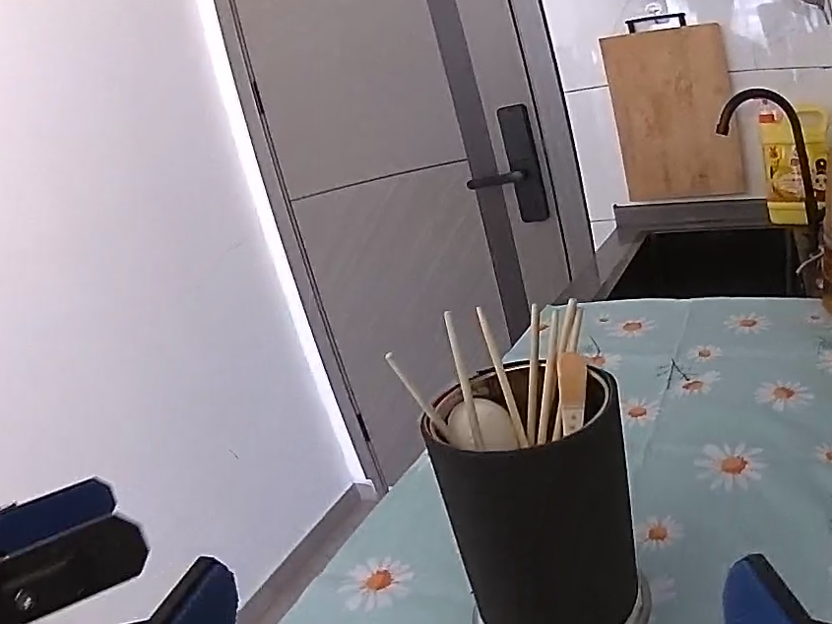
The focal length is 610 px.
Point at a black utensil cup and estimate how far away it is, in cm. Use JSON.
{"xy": [541, 519], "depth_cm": 29.3}
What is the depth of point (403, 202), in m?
1.503
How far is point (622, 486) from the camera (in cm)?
32.1
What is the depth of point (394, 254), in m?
1.595
